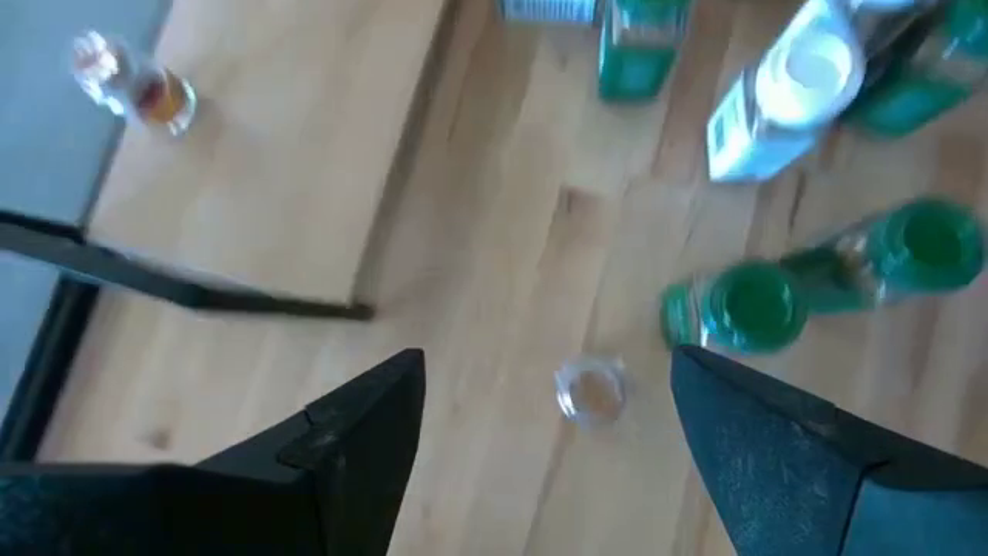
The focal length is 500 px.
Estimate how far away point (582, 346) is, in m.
0.34
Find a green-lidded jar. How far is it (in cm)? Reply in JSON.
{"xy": [642, 25], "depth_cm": 26.8}
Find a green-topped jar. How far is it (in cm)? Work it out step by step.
Pixel: (906, 254)
Endpoints: (870, 218), (900, 298)
Size in the image = √((900 - 870)² + (298 - 218)²) = 85 px
Real size ≈ 4.0 cm
Distance = focal length · real size / size in the image = 500 · 4.0 / 85 = 23.5 cm
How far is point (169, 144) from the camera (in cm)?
34.2
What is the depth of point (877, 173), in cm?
33.7
